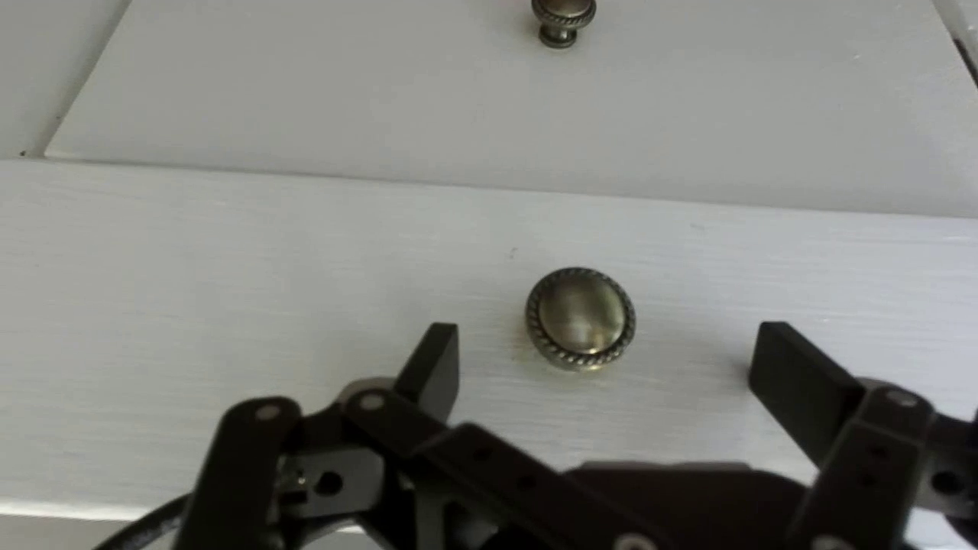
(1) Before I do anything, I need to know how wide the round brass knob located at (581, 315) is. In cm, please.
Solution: About 3.4 centimetres
